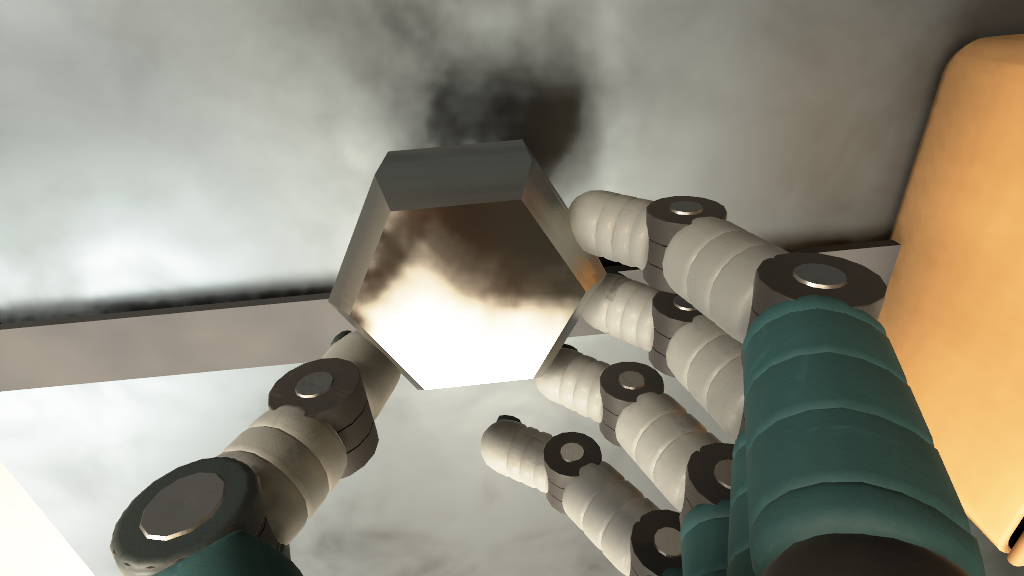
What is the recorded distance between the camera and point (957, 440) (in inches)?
7.50

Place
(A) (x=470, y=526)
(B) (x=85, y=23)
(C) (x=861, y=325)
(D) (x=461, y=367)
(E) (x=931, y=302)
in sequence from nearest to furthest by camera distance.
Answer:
1. (C) (x=861, y=325)
2. (D) (x=461, y=367)
3. (B) (x=85, y=23)
4. (E) (x=931, y=302)
5. (A) (x=470, y=526)

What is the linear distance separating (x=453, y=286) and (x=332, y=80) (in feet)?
0.33

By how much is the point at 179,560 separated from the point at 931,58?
258 mm

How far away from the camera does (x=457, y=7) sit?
16.6 centimetres

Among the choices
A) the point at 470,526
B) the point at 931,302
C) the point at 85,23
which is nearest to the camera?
the point at 85,23

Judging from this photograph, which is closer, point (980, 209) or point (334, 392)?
point (334, 392)

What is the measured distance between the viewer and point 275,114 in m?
0.18

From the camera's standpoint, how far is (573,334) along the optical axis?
0.22m

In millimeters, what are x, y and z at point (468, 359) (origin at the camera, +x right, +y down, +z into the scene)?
(-11, 18, 129)

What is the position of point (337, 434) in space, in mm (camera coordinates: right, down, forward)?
(-38, 32, 112)

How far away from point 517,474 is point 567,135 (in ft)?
0.39

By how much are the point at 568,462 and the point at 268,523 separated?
74 millimetres

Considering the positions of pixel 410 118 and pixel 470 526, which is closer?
pixel 410 118

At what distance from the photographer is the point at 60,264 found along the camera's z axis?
0.20 m

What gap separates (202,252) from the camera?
0.666ft

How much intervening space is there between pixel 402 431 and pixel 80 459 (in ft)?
0.52

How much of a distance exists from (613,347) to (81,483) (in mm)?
277

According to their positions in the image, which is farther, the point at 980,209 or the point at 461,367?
the point at 980,209

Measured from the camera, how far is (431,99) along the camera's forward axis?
7.08 inches

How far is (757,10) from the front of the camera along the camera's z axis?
0.17 meters

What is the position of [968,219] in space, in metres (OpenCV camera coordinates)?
(0.158, -0.024, 0.178)

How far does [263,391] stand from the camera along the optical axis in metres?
0.24
